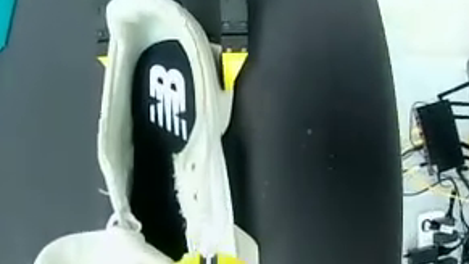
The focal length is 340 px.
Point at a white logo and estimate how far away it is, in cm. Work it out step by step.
Position in the image: (166, 81)
Edges: (169, 70), (169, 129)
Size in the image = 129 - 70 = 59 px
Physical size ≈ 4.5 cm
Depth = focal length × physical size / size in the image = 340 × 4.5 / 59 = 25.9 cm
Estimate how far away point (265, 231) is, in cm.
27.1
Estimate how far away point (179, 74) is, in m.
0.25
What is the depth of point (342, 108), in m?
0.27
